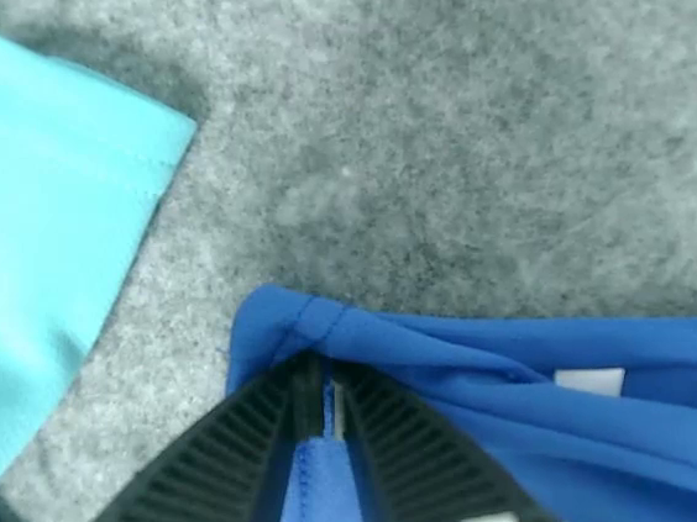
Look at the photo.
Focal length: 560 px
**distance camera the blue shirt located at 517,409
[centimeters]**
11.5 centimeters

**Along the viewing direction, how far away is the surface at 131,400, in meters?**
0.129 meters

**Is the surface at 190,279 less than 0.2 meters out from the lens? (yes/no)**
yes

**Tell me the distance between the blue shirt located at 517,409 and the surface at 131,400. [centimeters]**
8.6 centimeters

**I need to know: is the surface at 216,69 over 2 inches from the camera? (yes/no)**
yes

